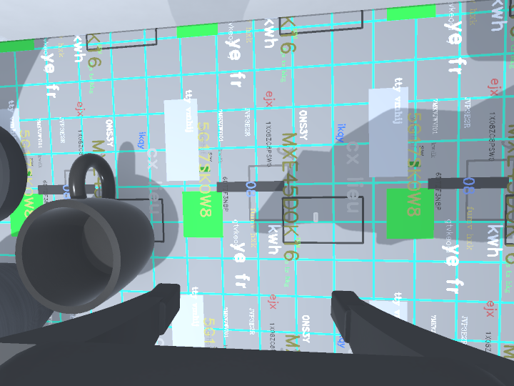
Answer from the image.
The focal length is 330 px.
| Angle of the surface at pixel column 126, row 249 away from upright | 1° |
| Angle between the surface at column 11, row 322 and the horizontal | 85° |
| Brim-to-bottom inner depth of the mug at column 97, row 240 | 0.05 metres |
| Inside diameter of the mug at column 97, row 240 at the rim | 0.06 metres |
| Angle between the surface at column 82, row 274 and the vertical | 8° |
